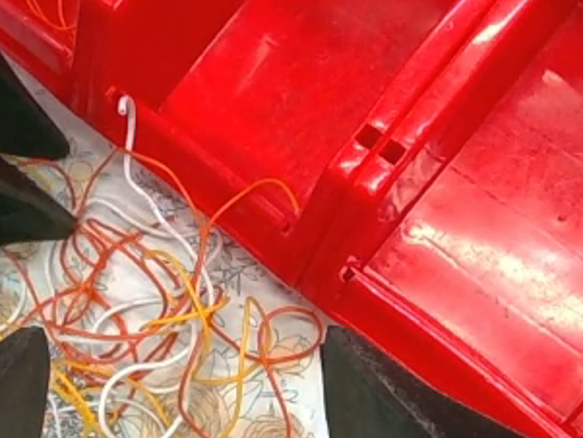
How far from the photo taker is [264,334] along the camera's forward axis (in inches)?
13.03

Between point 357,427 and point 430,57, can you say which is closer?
point 357,427

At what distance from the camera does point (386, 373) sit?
0.390 feet

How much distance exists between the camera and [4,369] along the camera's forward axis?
113mm

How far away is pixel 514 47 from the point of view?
28.3cm

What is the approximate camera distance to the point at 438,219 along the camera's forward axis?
1.072ft

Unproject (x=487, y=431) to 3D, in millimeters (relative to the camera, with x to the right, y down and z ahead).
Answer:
(24, 26, 97)

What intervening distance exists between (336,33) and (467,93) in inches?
4.00

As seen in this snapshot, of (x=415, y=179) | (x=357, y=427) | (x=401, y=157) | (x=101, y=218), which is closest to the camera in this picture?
(x=357, y=427)

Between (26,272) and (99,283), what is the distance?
0.129 feet

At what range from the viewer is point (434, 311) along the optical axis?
319 millimetres

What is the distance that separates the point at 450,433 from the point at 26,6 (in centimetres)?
34.9

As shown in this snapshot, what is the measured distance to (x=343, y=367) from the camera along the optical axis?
0.132m

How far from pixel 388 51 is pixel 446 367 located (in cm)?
14.4

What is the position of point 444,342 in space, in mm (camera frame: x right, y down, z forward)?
(53, 44, 276)

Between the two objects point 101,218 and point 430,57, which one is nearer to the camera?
point 430,57

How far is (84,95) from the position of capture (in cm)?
31.9
